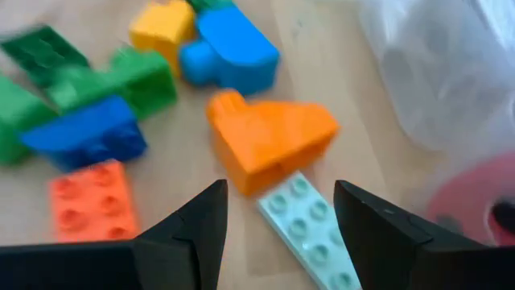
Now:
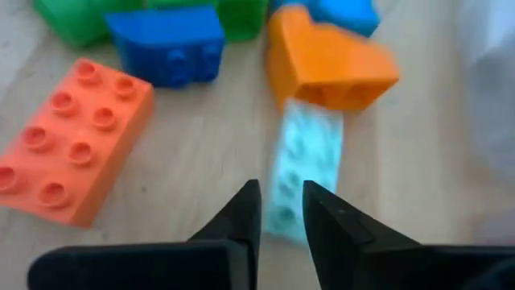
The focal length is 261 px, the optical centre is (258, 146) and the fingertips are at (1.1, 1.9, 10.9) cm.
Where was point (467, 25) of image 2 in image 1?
[366, 20]
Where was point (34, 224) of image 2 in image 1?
out of view
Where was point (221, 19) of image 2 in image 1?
[130, 102]
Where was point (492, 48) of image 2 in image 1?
[391, 44]
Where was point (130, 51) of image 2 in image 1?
[56, 157]
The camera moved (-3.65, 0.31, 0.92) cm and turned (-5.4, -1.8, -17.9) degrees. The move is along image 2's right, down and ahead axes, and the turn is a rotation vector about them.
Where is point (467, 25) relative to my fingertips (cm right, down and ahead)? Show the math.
Same point in image 1: (366, 20)
Lens distortion: small
With the camera's turn undone = (366, 20) rotated by (5.4, 1.8, 17.9) degrees = (421, 30)
Shift in x = 421 − 467 = -46 px
Pixels from centre = 421 − 258 = 163 px
Depth = (focal length × move right − pixels from centre × move ahead) / shift = (261 × (-3.65) − 163 × 0.92) / (-46) = (-952.65 − 149.96) / (-46) = -1102.61 / (-46) = 24.0 cm
Right of the camera ≈ 19.5 cm
Down from the camera ≈ -11.2 cm
From the fingertips = (right, down, depth) − fingertips = (19.5, -11.2, 24.0) − (1.1, 1.9, 10.9) = (18.4, -13.1, 13.1) cm
Between the fingers? no
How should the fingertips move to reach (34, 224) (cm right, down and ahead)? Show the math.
Same point in image 1: out of view, so can't triangulate
Depth by eye ≈ 10.5 cm
Right of the camera ≈ -9.2 cm
Down from the camera ≈ 3.2 cm
From the fingertips = (right, down, depth) − fingertips = (-9.2, 3.2, 10.5) − (1.1, 1.9, 10.9) = (-10.3, 1.3, -0.4) cm
Between the fingers? no
